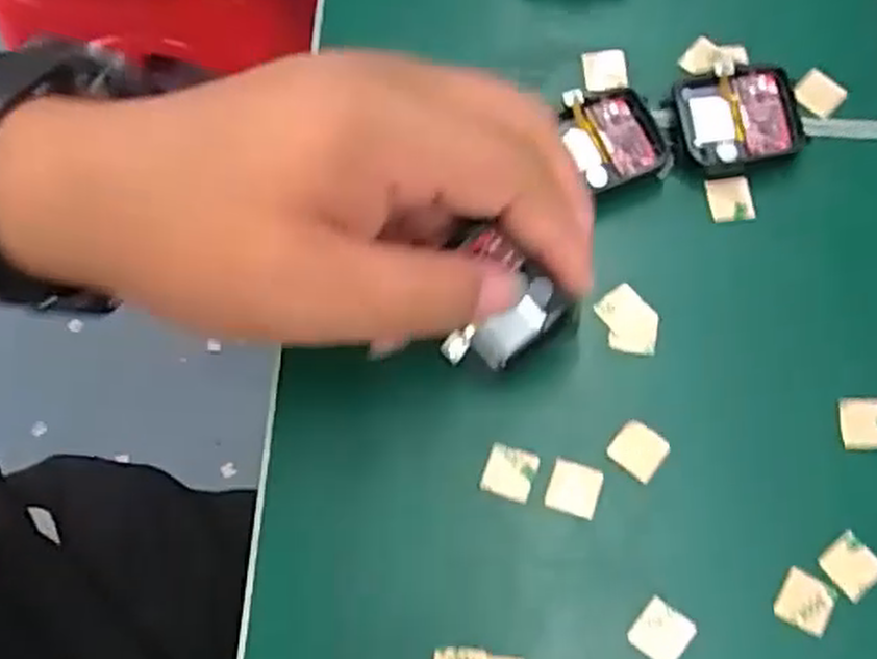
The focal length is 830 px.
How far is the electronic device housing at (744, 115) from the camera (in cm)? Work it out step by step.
Endpoints: (677, 134), (797, 106)
Real size ≈ 4.4 cm
Apparent size = √((797 − 677)² + (134 − 106)²) = 123 px
Distance from the camera = focal length × real size / apparent size = 830 × 4.4 / 123 = 29.7 cm
